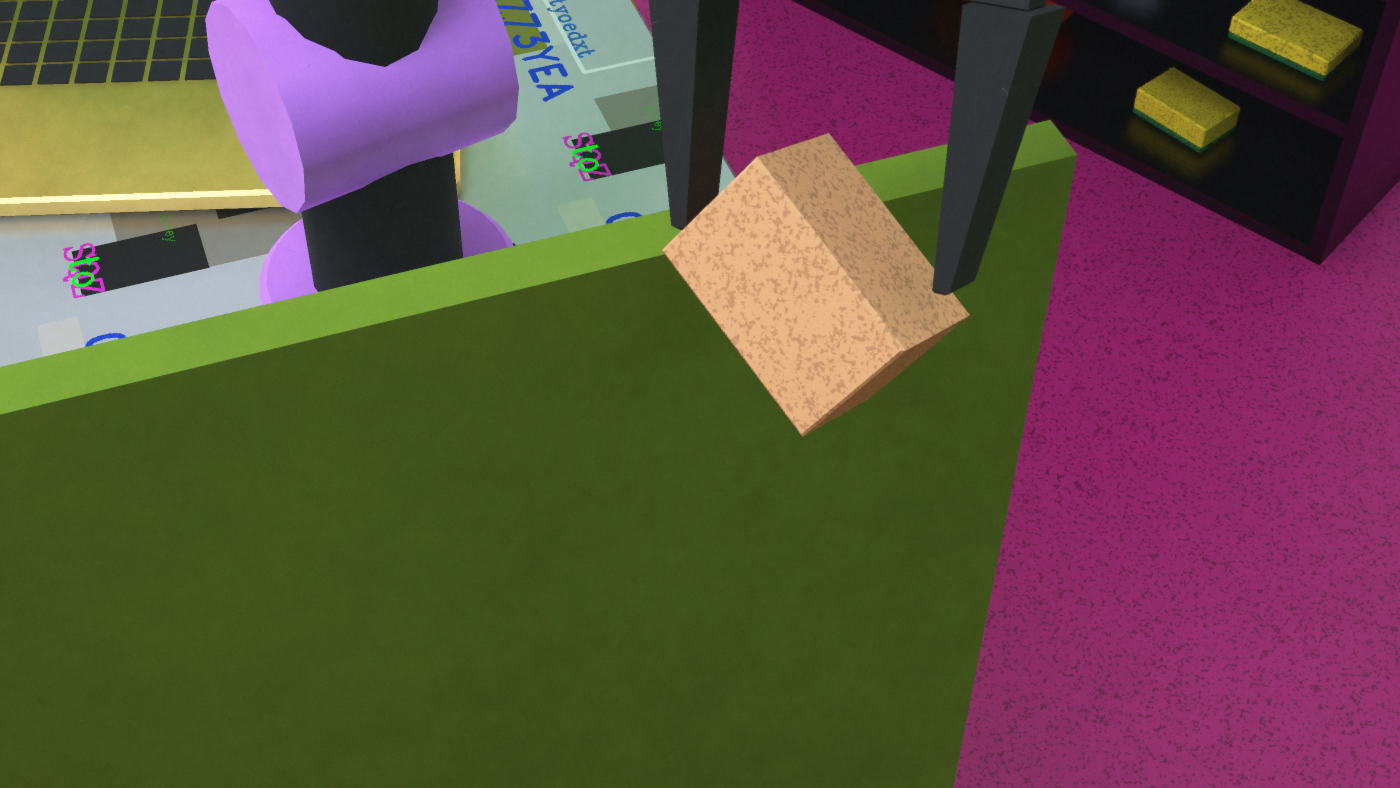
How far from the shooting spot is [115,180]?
999 millimetres

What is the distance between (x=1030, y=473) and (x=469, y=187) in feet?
3.322

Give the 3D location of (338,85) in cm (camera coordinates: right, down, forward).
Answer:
(-14.2, -12.2, 79.2)

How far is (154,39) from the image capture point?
1.078 m

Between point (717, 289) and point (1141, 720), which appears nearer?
point (717, 289)

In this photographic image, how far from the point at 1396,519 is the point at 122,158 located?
1306 millimetres

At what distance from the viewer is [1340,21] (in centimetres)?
207.4

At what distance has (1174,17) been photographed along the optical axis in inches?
83.37

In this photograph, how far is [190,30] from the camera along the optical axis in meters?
1.084

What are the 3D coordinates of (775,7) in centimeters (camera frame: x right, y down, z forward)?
(9.1, -46.6, 242.3)

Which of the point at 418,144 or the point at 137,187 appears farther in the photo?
the point at 137,187

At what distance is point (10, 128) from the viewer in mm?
1025

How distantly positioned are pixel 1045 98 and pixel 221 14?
1596mm

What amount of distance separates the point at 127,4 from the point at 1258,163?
144.7 centimetres

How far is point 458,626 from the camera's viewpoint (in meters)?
0.746

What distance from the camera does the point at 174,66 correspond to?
106.1 cm

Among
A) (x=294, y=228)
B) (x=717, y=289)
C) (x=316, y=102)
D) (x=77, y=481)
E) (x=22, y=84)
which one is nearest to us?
(x=717, y=289)
